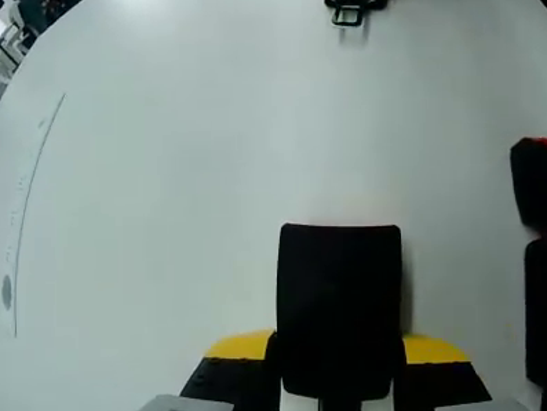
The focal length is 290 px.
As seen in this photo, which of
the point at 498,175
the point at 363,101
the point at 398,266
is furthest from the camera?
the point at 363,101

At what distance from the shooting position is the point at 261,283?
0.145m

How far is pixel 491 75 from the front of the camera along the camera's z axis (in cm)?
14.0

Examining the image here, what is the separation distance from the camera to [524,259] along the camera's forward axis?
4.10 inches

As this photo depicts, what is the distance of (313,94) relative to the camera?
0.170 m

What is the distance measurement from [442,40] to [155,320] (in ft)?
0.871

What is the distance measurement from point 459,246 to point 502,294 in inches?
1.39

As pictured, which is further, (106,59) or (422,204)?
(106,59)

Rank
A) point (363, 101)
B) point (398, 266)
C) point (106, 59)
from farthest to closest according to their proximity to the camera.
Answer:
1. point (106, 59)
2. point (363, 101)
3. point (398, 266)

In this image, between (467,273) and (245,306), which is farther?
(245,306)

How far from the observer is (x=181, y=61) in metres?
0.219

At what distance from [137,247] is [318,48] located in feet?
0.591

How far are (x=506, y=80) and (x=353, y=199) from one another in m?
0.138

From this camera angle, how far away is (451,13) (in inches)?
6.46

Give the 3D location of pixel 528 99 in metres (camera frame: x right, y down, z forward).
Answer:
(0.163, -0.070, 0.127)

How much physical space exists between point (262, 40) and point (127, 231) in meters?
0.168

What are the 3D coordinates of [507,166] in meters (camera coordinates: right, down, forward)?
(0.128, -0.021, 0.122)

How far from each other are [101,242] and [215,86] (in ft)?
0.456

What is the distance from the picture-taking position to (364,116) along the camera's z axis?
0.156 metres

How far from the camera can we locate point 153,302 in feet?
0.525

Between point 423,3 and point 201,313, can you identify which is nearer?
point 201,313

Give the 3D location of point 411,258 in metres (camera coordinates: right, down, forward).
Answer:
(0.065, 0.026, 0.127)

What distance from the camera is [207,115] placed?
0.619 feet
